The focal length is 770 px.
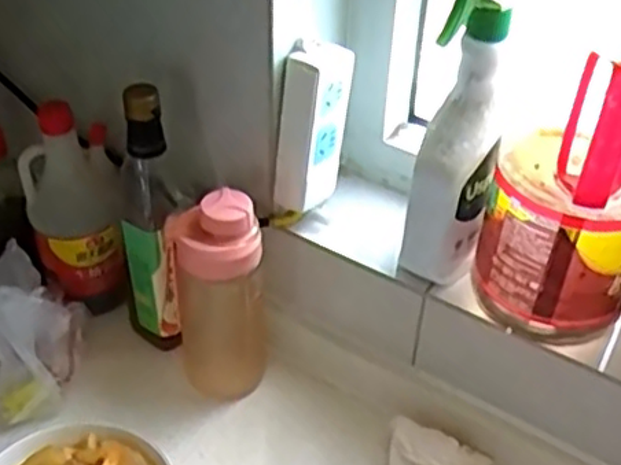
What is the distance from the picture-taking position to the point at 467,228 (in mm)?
592

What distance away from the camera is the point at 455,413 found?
0.645m

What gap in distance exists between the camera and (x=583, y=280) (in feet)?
1.723

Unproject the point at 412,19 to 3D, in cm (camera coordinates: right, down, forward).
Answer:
(8.4, -17.5, 64.2)

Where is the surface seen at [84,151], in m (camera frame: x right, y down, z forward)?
(-0.207, -0.074, 0.701)

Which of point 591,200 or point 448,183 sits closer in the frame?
point 591,200

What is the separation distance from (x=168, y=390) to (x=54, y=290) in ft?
0.504

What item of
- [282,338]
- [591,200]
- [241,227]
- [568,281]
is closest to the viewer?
[591,200]

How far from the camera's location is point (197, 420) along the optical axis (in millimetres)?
679

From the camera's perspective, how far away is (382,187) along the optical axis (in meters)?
0.729

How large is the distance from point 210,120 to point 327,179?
4.44 inches

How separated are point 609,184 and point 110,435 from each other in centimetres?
39.2

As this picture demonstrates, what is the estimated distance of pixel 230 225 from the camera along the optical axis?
588 millimetres

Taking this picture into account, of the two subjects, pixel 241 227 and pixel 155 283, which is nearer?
pixel 241 227

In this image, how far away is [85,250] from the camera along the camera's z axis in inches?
28.05

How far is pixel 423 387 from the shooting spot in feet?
2.260

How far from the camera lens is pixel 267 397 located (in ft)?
2.315

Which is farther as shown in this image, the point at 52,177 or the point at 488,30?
the point at 52,177

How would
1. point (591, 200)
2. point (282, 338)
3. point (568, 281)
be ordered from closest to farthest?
point (591, 200), point (568, 281), point (282, 338)

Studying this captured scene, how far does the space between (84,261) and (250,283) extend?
19.3 cm

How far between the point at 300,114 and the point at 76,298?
1.005 feet

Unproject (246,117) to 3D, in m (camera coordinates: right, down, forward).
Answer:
(-0.053, -0.095, 0.637)

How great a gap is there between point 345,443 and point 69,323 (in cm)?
26.3
